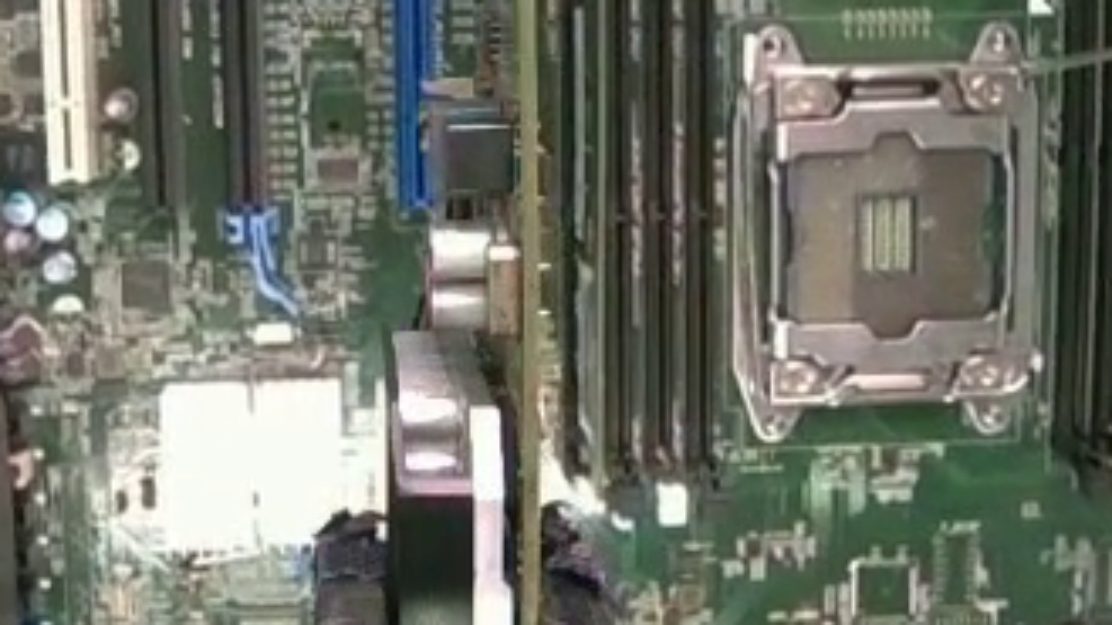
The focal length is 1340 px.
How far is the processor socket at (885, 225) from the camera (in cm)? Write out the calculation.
Actual size ≈ 8.4 cm
Endpoints: (883, 67), (888, 405)
Size in the image = √((888 − 883)² + (405 − 67)²) = 338 px
Distance from the camera = focal length × actual size / size in the image = 1340 × 8.4 / 338 = 33.3 cm
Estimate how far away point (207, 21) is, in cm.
32.0
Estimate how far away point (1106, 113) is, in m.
0.324
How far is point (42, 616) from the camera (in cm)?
33.3
